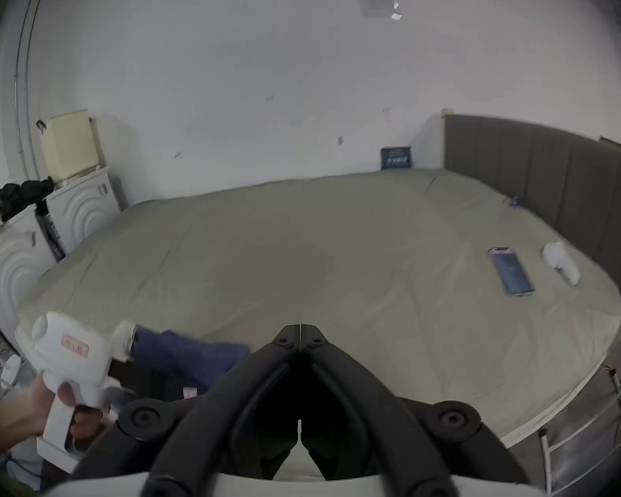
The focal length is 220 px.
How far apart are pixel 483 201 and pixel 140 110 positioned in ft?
6.055

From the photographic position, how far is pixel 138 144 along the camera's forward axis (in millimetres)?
1085

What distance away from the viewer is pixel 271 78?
0.919m

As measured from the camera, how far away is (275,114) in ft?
3.358

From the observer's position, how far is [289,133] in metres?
1.077

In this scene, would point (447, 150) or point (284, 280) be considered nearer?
point (284, 280)

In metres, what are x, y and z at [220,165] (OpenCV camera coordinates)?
(-0.524, -0.478, 1.175)

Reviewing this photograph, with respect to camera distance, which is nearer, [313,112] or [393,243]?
[393,243]

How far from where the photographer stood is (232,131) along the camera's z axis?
1.071 m

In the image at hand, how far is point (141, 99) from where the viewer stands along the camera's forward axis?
0.922 metres

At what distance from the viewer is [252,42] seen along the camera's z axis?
2.630ft

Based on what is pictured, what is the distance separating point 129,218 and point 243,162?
73.4 centimetres

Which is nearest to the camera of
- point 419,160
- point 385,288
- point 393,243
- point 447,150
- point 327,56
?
point 385,288

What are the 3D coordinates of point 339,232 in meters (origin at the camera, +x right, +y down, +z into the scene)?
(0.077, -0.042, 0.591)

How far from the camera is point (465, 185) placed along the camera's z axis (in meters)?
0.725

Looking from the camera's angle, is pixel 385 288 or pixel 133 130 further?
pixel 133 130

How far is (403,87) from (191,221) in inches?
48.24

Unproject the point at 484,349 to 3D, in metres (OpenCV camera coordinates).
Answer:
(0.263, 0.159, 0.252)

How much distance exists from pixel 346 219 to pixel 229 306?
41.3 centimetres

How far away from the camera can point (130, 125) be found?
1010 mm

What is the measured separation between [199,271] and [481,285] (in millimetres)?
621

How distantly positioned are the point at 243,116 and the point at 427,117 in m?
1.011

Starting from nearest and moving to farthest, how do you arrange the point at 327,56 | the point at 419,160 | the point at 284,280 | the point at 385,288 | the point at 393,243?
the point at 385,288
the point at 284,280
the point at 393,243
the point at 327,56
the point at 419,160
